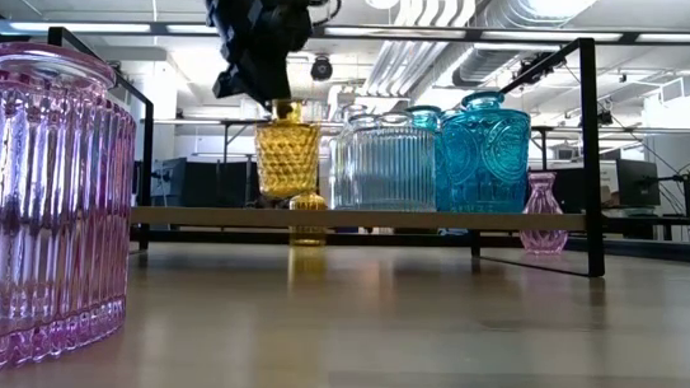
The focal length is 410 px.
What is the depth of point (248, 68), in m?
0.445
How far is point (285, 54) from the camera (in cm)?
45.4
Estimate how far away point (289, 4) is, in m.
0.393
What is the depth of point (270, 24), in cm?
42.4
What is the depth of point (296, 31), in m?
0.493
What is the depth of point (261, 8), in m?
0.380
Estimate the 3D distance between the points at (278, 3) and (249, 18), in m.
0.033
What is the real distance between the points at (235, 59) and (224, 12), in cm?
5.1
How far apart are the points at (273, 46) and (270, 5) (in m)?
0.062
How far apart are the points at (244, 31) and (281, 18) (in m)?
0.053
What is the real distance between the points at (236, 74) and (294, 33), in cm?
9.1
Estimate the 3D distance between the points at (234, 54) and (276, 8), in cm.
9.7
